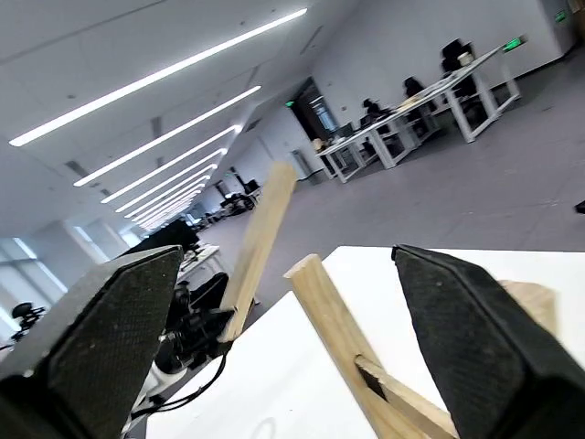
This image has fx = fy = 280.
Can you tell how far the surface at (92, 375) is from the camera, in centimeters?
About 6cm.

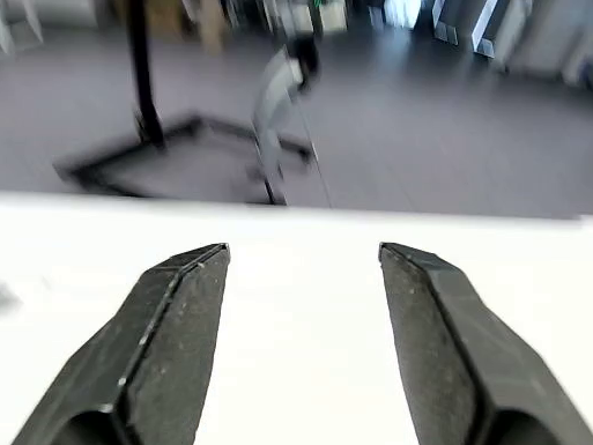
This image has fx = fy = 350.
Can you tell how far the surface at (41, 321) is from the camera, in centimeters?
About 27cm.

